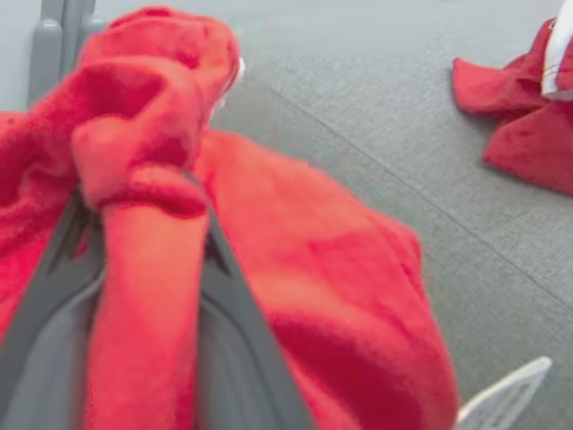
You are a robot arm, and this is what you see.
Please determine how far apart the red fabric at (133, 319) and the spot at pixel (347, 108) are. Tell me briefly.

Roughly 41.3 cm.

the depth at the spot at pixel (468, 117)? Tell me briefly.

47.3 cm or so.

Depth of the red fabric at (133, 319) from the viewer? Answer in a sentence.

That's 6.7 cm.

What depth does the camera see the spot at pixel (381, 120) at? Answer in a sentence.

It's 45.7 cm away.

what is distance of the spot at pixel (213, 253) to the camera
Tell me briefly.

Maybe 8.1 cm.

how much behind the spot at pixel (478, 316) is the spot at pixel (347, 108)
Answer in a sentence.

I'd say 7.0 cm.

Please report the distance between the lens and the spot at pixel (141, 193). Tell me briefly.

Approximately 7.5 cm.

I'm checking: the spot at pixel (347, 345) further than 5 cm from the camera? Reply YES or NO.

YES

